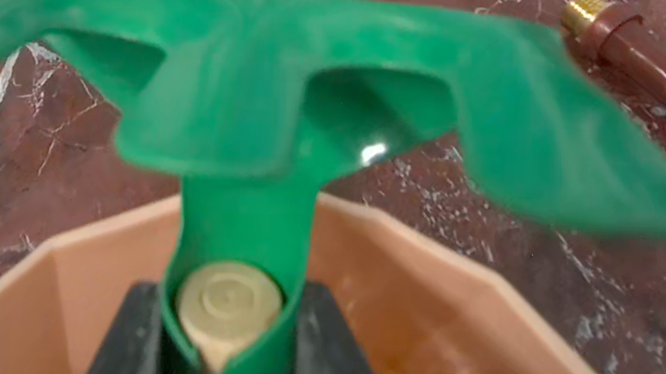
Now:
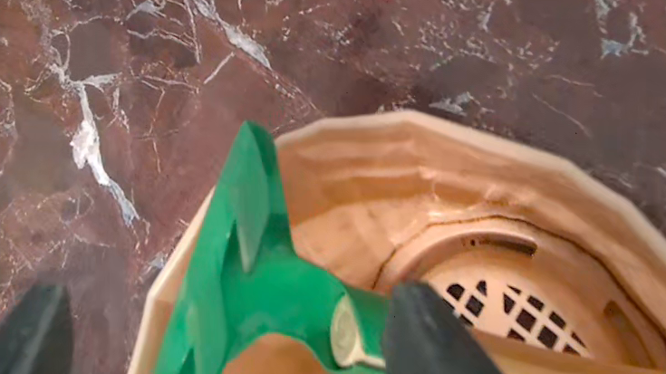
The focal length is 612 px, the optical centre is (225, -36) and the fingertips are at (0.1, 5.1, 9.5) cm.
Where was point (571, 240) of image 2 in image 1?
out of view
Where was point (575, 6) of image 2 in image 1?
[558, 310]
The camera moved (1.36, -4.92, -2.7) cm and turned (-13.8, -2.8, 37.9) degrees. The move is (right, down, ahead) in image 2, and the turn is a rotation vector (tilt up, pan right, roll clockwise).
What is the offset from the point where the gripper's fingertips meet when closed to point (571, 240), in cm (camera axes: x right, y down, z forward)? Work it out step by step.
Match in image 1: out of view, so can't triangulate
Estimated depth ≈ 19.5 cm
Right of the camera ≈ 11.1 cm
Down from the camera ≈ 8.2 cm
Offset = (right, down, depth) - fingertips = (11.1, 8.2, 19.5) - (0.1, 5.1, 9.5) = (11.0, 3.1, 10.0) cm
Between the fingers? no
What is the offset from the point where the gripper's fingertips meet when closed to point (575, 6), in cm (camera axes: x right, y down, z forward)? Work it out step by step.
Match in image 1: (558, 310)
Lens distortion: small, but non-square pixels can throw off triangulation
Estimated depth ≈ 23.6 cm
Right of the camera ≈ 13.6 cm
Down from the camera ≈ 1.5 cm
Offset = (right, down, depth) - fingertips = (13.6, 1.5, 23.6) - (0.1, 5.1, 9.5) = (13.5, -3.6, 14.1) cm
Between the fingers? no
